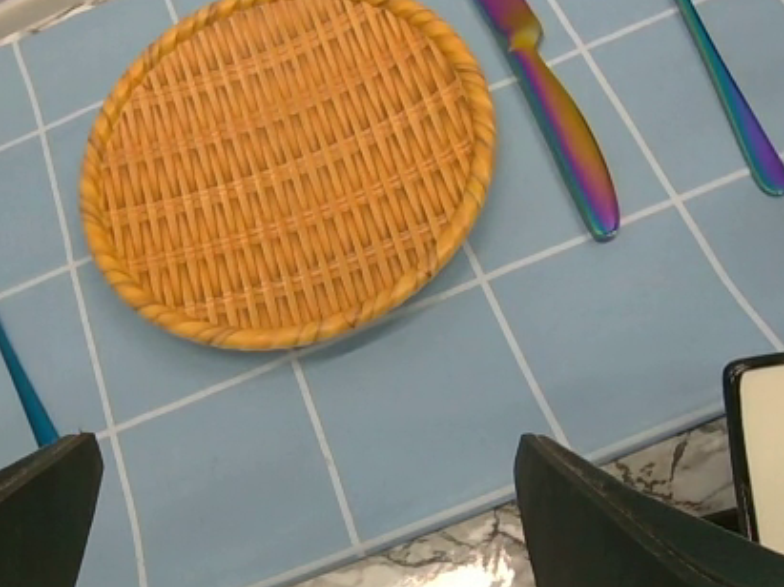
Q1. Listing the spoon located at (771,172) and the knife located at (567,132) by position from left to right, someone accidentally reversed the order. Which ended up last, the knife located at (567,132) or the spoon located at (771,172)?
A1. The knife

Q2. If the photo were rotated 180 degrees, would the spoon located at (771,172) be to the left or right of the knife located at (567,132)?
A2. Left

